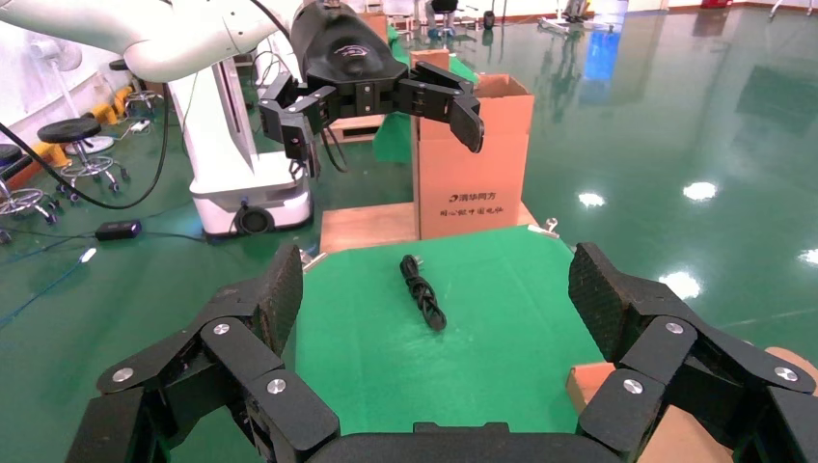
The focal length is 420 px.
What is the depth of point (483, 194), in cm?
143.1
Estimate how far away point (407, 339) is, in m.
0.745
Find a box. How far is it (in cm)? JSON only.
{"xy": [470, 182], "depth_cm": 140.4}
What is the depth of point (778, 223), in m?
1.799
